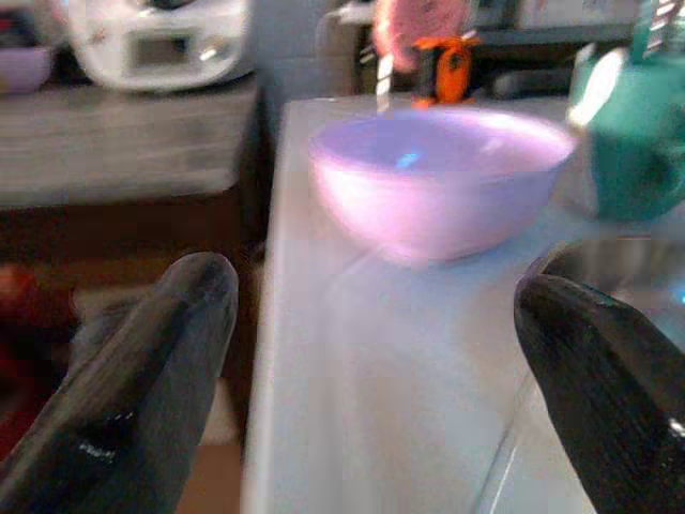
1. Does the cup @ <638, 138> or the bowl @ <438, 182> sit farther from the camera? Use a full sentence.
Of the cup @ <638, 138> and the bowl @ <438, 182>, the one farther from the camera is the cup.
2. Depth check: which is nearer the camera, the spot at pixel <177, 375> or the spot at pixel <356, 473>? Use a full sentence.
Looking at the spot at pixel <177, 375> and the spot at pixel <356, 473>, what sits nearer the lens is the spot at pixel <177, 375>.
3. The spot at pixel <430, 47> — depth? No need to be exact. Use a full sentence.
The camera sees the spot at pixel <430, 47> at a depth of 567 millimetres.
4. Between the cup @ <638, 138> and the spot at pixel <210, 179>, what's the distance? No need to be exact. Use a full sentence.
The segment joining the cup @ <638, 138> and the spot at pixel <210, 179> has a length of 321 millimetres.
